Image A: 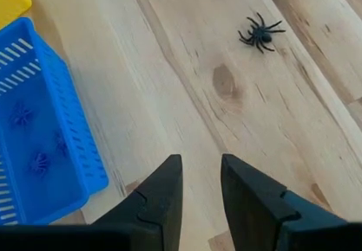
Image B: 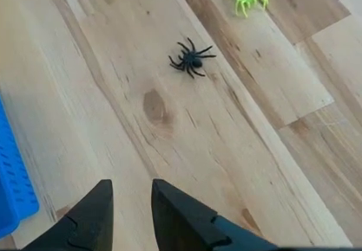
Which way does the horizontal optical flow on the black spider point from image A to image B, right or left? left
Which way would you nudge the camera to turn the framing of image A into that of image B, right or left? right
